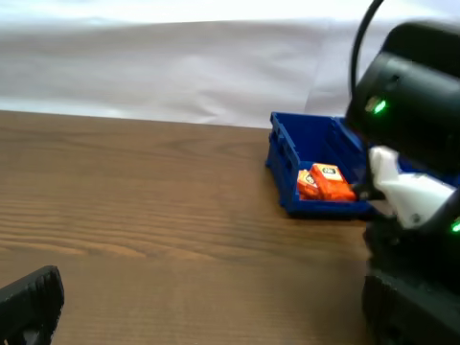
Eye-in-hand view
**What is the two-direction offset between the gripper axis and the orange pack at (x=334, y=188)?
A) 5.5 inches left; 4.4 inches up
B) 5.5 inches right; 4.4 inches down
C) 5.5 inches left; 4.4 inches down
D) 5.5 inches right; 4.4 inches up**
B) 5.5 inches right; 4.4 inches down

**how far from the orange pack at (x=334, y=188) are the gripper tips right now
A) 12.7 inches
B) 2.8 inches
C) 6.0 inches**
A) 12.7 inches

